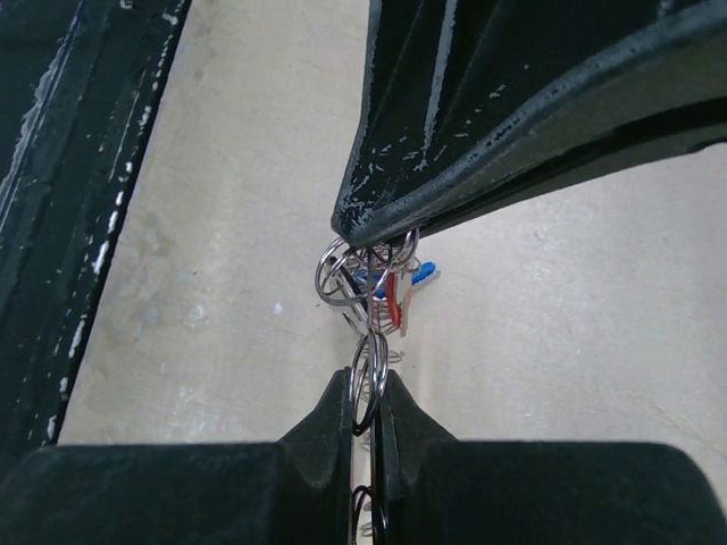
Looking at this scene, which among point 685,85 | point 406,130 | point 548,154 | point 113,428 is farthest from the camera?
point 113,428

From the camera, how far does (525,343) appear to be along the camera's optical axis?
265 mm

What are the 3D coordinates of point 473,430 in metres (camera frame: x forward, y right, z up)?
(0.251, 0.056, -0.081)

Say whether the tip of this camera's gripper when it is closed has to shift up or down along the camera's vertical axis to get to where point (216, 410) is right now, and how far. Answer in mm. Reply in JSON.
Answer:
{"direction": "down", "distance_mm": 42}

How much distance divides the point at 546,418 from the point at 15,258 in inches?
11.70

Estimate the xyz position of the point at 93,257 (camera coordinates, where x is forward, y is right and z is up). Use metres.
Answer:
(0.274, -0.149, 0.008)

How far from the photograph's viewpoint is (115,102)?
1.001 feet

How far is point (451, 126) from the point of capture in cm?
9.4

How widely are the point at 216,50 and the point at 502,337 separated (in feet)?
0.835

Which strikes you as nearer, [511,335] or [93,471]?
[93,471]

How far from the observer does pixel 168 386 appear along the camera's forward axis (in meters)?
0.255

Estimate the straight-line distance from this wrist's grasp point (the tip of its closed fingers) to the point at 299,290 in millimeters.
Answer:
132

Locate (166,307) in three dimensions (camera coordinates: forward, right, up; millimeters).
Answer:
(269, -106, -19)

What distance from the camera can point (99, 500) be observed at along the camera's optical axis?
32 millimetres

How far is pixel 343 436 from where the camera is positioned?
0.090 m

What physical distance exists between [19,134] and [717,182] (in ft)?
1.386

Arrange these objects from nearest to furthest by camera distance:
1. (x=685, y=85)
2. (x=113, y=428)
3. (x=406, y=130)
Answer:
1. (x=685, y=85)
2. (x=406, y=130)
3. (x=113, y=428)

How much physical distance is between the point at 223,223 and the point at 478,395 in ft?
0.560

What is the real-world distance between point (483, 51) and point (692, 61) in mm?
39

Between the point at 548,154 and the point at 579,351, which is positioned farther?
the point at 579,351

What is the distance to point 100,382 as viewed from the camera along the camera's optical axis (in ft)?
0.838

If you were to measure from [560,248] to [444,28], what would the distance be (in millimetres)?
219

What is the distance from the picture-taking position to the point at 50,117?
0.977 feet

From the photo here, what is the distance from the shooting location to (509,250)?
0.283 m

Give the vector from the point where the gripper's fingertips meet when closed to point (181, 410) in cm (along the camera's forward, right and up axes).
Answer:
(10.4, -9.5, -4.2)

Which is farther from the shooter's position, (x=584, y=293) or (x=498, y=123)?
(x=584, y=293)

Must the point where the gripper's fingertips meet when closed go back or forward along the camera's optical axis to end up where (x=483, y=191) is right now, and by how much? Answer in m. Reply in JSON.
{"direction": "back", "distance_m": 0.050}
